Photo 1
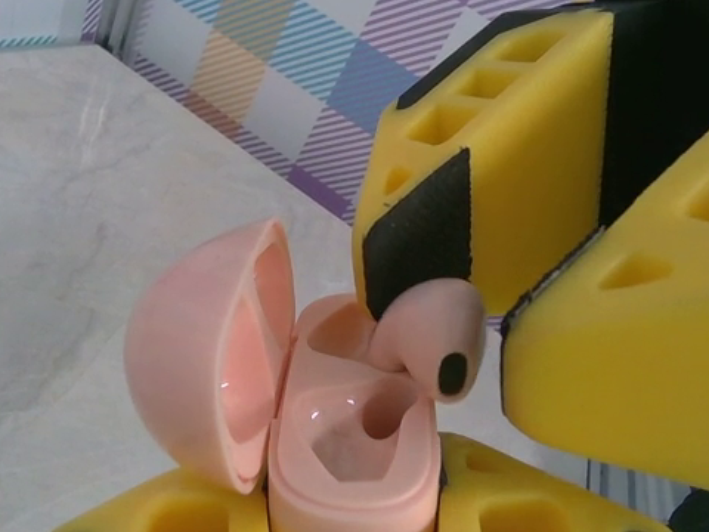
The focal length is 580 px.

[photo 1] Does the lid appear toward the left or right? left
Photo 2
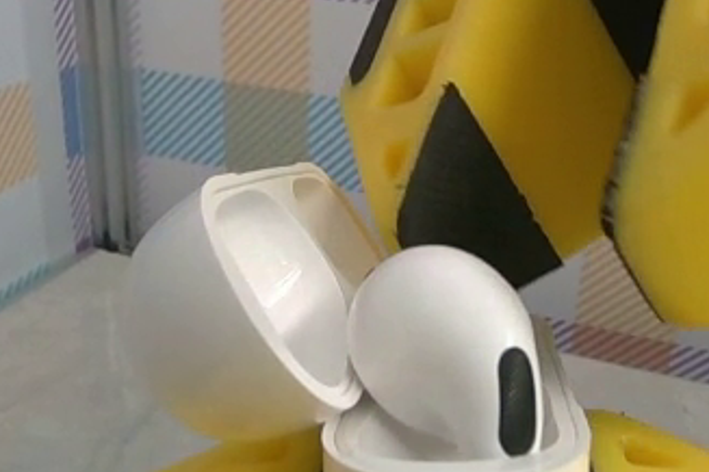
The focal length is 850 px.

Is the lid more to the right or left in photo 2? left
